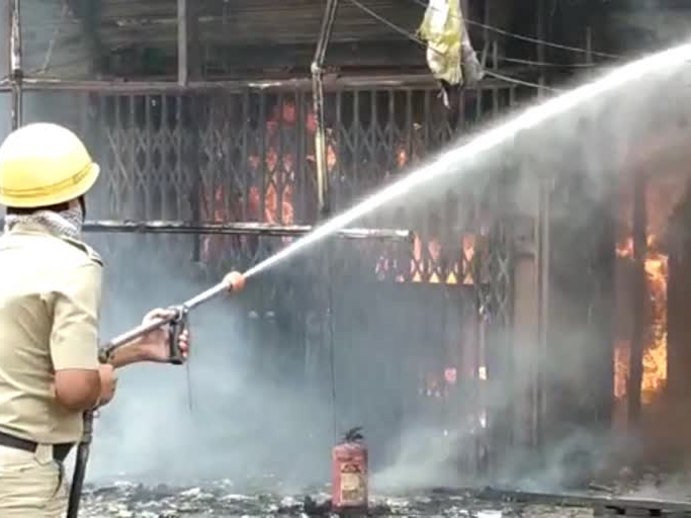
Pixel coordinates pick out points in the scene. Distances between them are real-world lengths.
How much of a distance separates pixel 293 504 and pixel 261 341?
120 inches

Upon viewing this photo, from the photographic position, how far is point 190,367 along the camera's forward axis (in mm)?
17831

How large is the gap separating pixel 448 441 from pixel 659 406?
231cm

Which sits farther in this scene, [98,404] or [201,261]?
[201,261]

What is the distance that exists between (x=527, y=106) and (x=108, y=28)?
4026 millimetres

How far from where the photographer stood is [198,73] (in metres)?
17.6

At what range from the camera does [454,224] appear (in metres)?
16.3

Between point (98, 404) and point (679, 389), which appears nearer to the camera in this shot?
point (98, 404)

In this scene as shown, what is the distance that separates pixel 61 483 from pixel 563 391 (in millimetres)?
10122

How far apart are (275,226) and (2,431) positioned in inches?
353

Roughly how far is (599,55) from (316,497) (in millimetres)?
3906

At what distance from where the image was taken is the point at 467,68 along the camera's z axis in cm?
1423

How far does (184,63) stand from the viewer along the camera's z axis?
52.7ft

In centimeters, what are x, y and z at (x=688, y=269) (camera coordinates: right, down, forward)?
(284, 9, 1792)

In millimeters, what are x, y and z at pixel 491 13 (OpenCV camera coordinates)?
(1098, -1849, 16290)

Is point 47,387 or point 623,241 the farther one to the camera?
point 623,241

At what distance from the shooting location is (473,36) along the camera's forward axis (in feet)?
53.0

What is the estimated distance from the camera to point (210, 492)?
51.6ft

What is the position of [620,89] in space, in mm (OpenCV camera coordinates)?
(2121, -1306, 16653)

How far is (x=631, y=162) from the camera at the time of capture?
17.1m

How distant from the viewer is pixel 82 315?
6.54 m
